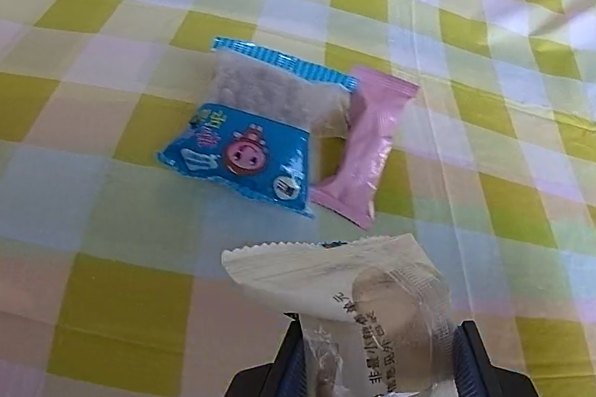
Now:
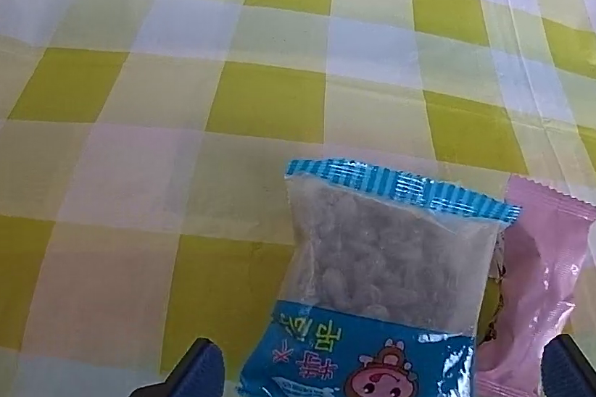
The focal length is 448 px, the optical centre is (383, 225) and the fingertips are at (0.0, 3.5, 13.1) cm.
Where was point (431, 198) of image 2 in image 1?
[299, 69]
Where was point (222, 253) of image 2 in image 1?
[168, 105]
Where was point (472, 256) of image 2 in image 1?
[317, 97]
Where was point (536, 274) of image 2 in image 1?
[363, 120]
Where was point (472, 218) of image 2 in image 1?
[324, 82]
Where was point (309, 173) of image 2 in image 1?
[226, 47]
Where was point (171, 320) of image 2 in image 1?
[126, 133]
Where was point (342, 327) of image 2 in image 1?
[226, 114]
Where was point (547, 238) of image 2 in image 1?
[375, 99]
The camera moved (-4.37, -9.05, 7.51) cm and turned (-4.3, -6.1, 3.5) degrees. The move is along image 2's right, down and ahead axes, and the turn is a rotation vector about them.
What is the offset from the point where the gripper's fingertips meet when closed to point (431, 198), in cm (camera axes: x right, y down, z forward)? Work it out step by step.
Same point in image 1: (299, 69)
Lens distortion: too large to triangulate
Depth ≈ 14.9 cm
Right of the camera = (x - centre x) × depth / focal length = (431 - 383) × 14.9 / 448 = 1.6 cm
Down from the camera = (y - centre y) × depth / focal length = (198 - 225) × 14.9 / 448 = -0.9 cm
From the fingertips = (right, down, depth) - fingertips = (1.6, -0.9, 14.9) - (0.0, 3.5, 13.1) = (1.6, -4.4, 1.8) cm
Would closing now pinch that exact spot? no
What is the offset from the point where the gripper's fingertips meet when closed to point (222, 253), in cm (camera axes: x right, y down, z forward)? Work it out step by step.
Same point in image 1: (168, 105)
Lens distortion: too large to triangulate
Depth ≈ 16.4 cm
Right of the camera ≈ -6.2 cm
Down from the camera ≈ 1.1 cm
From the fingertips = (right, down, depth) - fingertips = (-6.2, 1.1, 16.4) - (0.0, 3.5, 13.1) = (-6.2, -2.4, 3.3) cm
Would closing now pinch that exact spot? no
